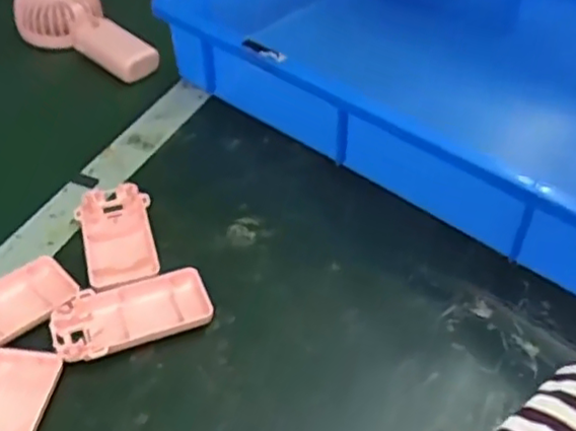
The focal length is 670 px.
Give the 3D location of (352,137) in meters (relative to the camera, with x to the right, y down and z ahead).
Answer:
(0.048, -0.059, 0.504)

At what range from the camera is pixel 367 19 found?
0.76 metres

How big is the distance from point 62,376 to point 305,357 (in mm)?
146

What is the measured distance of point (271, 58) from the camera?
19.88 inches

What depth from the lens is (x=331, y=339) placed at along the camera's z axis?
42.1cm

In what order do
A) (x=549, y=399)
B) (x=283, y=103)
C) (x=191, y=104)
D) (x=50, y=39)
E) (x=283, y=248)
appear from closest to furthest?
(x=549, y=399) → (x=283, y=248) → (x=283, y=103) → (x=191, y=104) → (x=50, y=39)

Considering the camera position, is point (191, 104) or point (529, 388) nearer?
point (529, 388)

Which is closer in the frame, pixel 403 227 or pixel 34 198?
pixel 403 227

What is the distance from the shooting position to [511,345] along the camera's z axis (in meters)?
0.42

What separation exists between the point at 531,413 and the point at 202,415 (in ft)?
0.59

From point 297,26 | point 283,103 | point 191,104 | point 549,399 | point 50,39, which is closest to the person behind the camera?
point 549,399

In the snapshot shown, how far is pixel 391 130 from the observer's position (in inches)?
17.95

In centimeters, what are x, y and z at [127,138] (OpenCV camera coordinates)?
(-13.6, -6.5, 56.4)

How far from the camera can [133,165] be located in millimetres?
531

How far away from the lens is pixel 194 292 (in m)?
0.43

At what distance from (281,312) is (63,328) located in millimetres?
137

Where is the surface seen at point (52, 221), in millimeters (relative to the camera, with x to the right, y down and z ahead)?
(-174, 4, 492)

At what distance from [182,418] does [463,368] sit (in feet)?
0.55

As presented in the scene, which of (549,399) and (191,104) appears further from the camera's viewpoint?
(191,104)

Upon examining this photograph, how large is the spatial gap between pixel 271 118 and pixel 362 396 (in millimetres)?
265

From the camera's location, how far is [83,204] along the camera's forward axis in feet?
1.60

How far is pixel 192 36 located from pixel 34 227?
20.5cm

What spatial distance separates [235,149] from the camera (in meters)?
0.56
